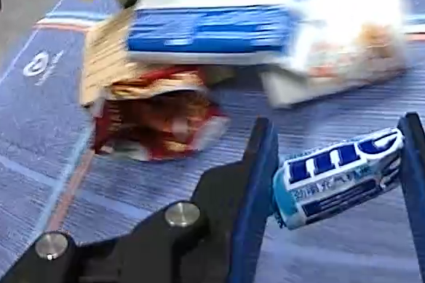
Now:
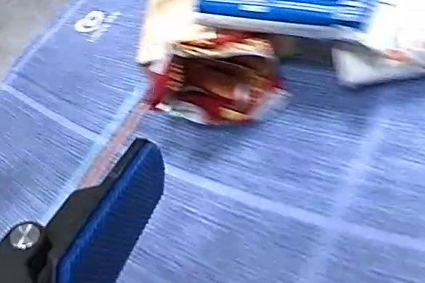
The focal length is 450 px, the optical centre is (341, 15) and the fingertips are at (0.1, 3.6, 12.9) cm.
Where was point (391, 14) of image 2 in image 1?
[313, 32]
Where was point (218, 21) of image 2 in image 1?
[148, 57]
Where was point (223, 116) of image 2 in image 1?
[167, 149]
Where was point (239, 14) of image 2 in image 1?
[165, 49]
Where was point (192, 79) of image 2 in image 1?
[131, 117]
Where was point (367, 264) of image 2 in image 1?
out of view
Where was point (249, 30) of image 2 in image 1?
[178, 64]
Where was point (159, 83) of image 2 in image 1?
[99, 125]
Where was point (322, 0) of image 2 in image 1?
[242, 26]
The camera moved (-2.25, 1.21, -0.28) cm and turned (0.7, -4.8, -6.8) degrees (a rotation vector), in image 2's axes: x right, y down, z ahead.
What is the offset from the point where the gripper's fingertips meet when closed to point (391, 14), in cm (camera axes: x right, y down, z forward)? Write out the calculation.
Same point in image 1: (313, 32)
Lens distortion: small
Corrected for the turn = (313, 32) rotated by (-0.7, 4.8, 6.8) degrees = (349, 36)
Parallax in x = 349 − 391 = -42 px
Pixels from centre = 349 − 341 = 8 px
Depth = (focal length × move right − pixels from centre × move ahead) ÷ parallax = (450 × (-2.25) − 8 × (-0.28)) ÷ (-42) = (-1012.5 − (-2.24)) ÷ (-42) = -1010.26 ÷ (-42) = 24.1 cm
Right of the camera = (x − centre x) × depth ÷ focal length = (391 − 341) × 24.1 ÷ 450 = 2.7 cm
Down from the camera = (y − centre y) × depth ÷ focal length = (14 − 15) × 24.1 ÷ 450 = -0.1 cm
From the fingertips = (right, down, depth) − fingertips = (2.7, -0.1, 24.1) − (0.1, 3.6, 12.9) = (2.6, -3.7, 11.2) cm
Between the fingers? no
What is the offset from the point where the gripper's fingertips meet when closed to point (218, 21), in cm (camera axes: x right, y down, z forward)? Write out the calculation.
Same point in image 1: (148, 57)
Lens distortion: too large to triangulate
Estimated depth ≈ 25.2 cm
Right of the camera ≈ -7.1 cm
Down from the camera ≈ 0.3 cm
From the fingertips = (right, down, depth) − fingertips = (-7.1, 0.3, 25.2) − (0.1, 3.6, 12.9) = (-7.2, -3.3, 12.3) cm
Between the fingers? no
